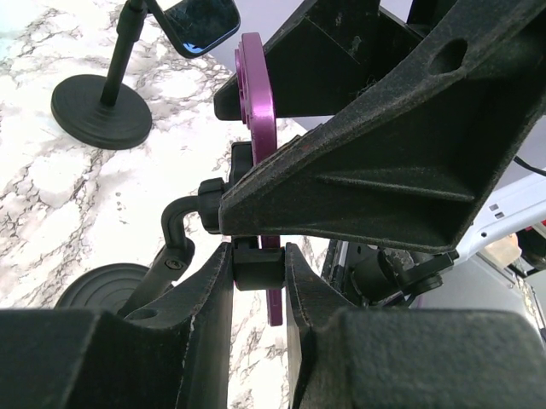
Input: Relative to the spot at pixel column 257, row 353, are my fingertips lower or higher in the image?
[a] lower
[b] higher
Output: [b]
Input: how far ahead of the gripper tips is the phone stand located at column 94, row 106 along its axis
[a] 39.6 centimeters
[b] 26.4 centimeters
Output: [b]
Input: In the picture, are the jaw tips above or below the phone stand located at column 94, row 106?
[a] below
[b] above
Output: [a]
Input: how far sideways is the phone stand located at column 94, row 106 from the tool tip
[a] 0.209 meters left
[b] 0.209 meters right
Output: [a]
